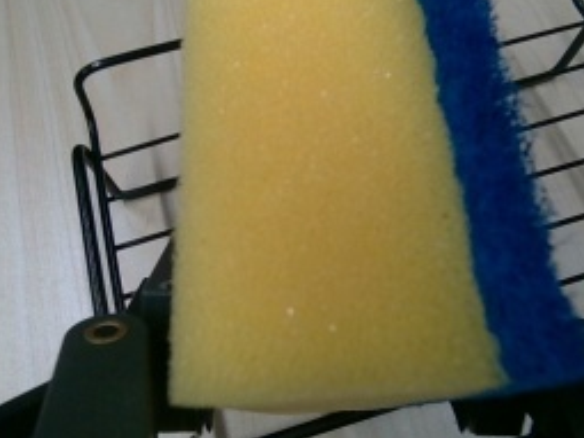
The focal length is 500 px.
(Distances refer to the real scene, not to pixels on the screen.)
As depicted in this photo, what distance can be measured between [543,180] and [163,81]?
6.70 inches

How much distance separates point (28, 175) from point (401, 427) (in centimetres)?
18.0

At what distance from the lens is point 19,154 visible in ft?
0.705

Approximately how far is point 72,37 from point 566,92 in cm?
23.2

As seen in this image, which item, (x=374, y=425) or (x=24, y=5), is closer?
(x=374, y=425)

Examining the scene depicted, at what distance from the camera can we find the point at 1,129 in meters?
0.220

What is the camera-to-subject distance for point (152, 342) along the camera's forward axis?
0.075 m

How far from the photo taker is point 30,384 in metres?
0.177

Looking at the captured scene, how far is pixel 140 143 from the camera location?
215 millimetres

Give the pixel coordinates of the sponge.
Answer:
[326,177]

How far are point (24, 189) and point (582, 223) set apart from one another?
22.9 cm

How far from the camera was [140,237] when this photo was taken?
198 millimetres

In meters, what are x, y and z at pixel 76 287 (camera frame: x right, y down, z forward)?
(-0.084, 0.027, 0.191)

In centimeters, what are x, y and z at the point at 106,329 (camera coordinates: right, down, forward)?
(-2.9, 1.7, 7.6)

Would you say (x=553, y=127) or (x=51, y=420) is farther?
(x=553, y=127)

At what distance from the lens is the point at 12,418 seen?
0.219 ft

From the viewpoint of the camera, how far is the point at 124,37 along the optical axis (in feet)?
0.784

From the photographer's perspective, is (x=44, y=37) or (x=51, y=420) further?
(x=44, y=37)
